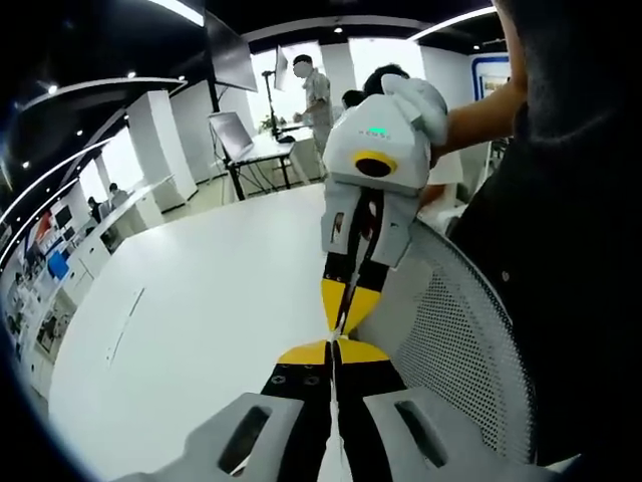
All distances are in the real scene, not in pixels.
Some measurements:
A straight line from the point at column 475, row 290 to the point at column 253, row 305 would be 0.4m long.
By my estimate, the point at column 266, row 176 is 2.7m from the camera.
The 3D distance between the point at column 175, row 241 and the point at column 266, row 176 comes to 2.2m.
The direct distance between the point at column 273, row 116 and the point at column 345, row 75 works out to 2.7m.
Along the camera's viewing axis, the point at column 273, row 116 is 1.5m out.
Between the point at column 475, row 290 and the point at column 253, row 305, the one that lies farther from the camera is the point at column 253, row 305.
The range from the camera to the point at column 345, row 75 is 3.1m.
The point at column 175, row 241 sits 0.7m from the camera.
